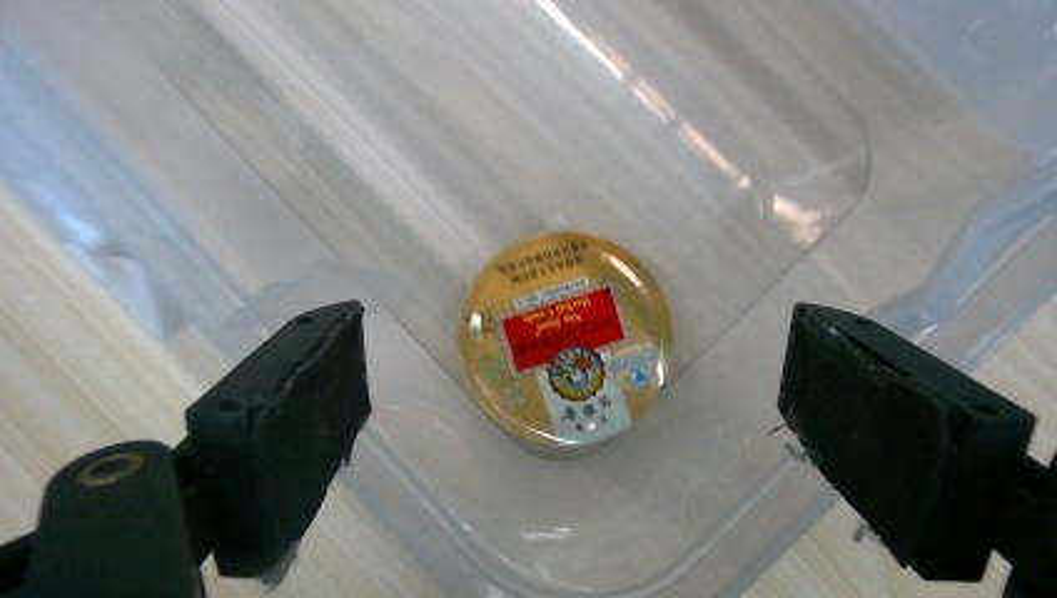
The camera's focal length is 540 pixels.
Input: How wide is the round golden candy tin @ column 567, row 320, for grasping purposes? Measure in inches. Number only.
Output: 3
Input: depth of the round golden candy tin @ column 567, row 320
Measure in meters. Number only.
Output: 0.17
